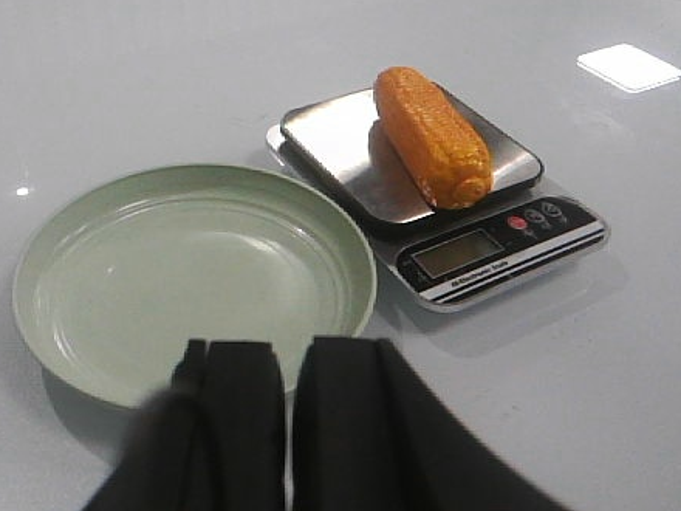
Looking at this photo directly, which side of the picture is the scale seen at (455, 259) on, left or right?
Right.

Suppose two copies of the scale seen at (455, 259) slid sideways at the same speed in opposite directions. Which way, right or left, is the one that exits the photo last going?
Left.

